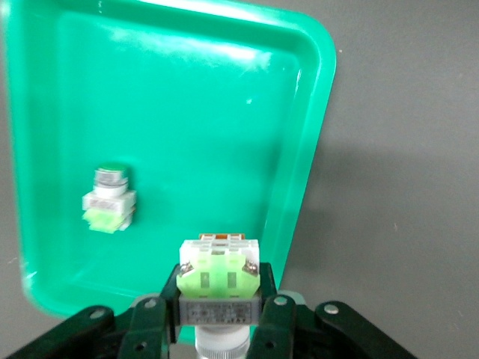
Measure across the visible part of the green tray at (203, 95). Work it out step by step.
True size ≈ 27.1 cm
Edges: (14, 157), (312, 157)
Size in the image = 312 - 14 = 298 px
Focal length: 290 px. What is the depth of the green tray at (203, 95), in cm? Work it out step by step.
Depth = focal length × true size / size in the image = 290 × 27.1 / 298 = 26.4 cm
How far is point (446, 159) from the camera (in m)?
0.267
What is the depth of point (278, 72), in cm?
25.6
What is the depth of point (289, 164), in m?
0.257
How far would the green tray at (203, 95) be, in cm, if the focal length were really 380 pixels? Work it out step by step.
Depth = focal length × true size / size in the image = 380 × 27.1 / 298 = 34.6 cm
